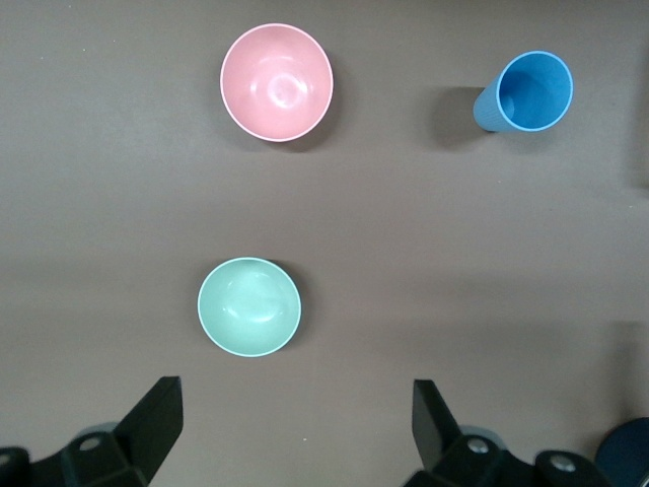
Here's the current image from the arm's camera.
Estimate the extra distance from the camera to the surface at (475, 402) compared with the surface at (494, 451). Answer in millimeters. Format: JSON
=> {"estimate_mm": 487}
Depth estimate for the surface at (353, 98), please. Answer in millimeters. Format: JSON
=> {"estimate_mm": 524}
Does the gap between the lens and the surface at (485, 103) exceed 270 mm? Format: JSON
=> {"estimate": true}
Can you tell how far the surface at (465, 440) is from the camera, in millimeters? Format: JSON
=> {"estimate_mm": 107}
